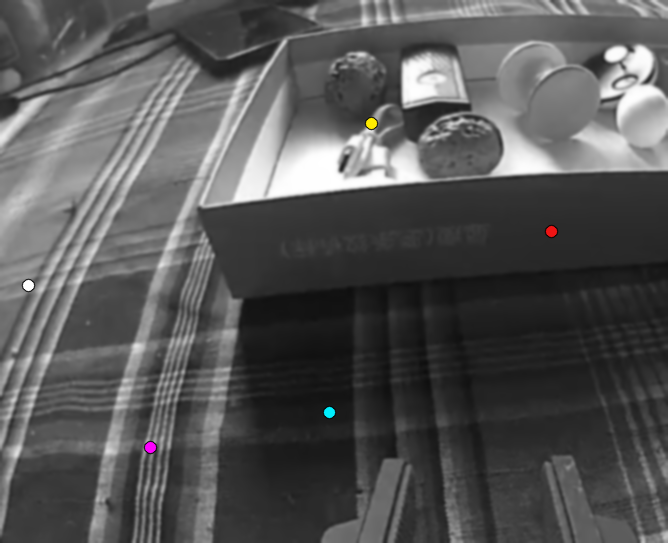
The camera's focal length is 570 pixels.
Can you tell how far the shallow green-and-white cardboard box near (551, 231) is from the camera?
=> 15.0 centimeters
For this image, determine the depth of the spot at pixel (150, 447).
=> 15.0 centimeters
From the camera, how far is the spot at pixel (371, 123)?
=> 23.0 centimeters
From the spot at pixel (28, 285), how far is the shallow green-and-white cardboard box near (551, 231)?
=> 21.0 centimeters
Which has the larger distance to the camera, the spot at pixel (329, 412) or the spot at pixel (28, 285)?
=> the spot at pixel (28, 285)
